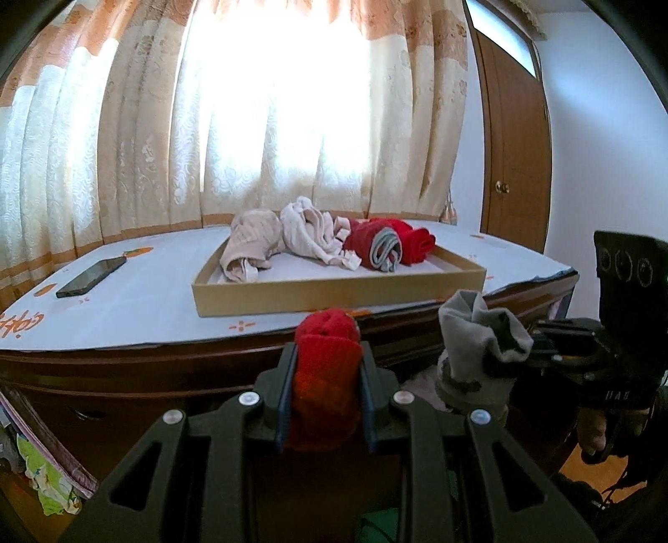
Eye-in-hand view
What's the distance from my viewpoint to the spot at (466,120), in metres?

around 0.78 m

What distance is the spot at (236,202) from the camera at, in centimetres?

around 63 cm

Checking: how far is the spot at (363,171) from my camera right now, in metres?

around 0.71 m

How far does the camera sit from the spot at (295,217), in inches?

around 14 in

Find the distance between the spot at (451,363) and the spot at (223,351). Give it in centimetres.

around 15 cm

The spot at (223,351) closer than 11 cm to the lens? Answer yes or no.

no

